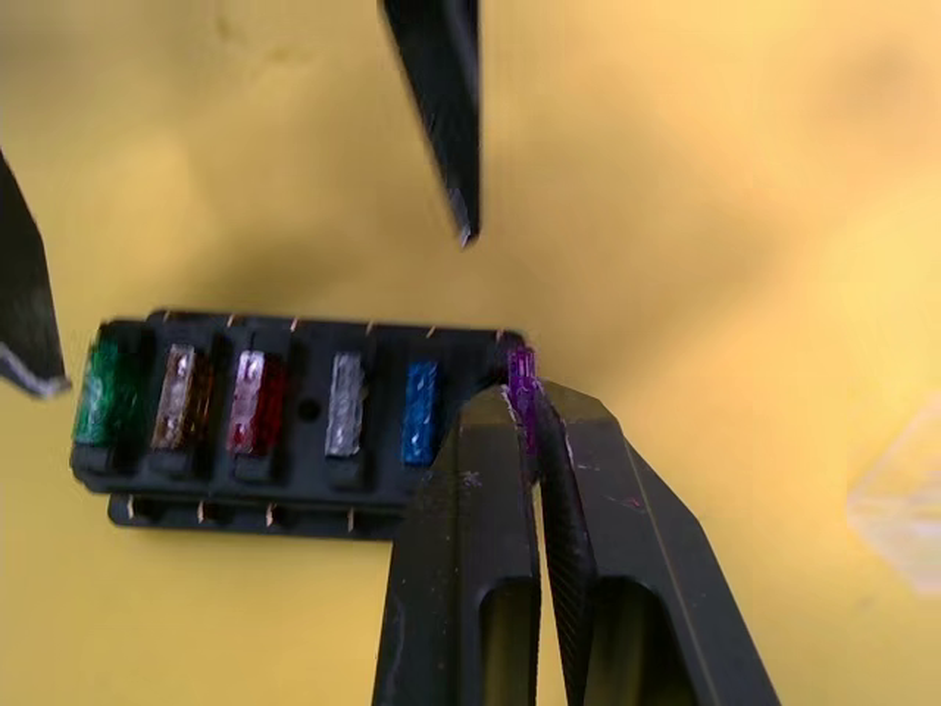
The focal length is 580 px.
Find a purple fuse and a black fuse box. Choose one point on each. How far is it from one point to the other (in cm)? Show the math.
Purple fuse: pixel (524, 383), depth ≈ 10.3 cm
Black fuse box: pixel (288, 489), depth ≈ 12.6 cm
Gap in the image plane ≈ 5.5 cm
Depth gap = 12.6 − 10.3 = 2.3 cm
Distance = √(gap in the image plane² + depth gap²) = √(5.5² + 2.3²) = 6.0 cm
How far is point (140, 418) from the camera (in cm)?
12.8
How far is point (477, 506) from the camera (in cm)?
6.5
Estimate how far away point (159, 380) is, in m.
0.129
